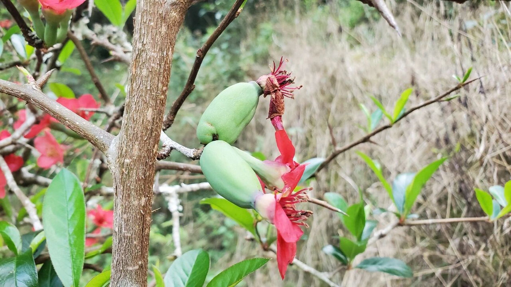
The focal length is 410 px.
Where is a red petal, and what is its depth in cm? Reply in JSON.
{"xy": [284, 254], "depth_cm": 15.2}
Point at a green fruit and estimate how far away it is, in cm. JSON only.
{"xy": [230, 175], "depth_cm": 14.9}
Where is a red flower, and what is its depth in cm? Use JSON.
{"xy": [277, 89], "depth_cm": 17.6}
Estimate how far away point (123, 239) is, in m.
0.148
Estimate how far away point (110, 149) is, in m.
0.151
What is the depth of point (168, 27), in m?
0.143
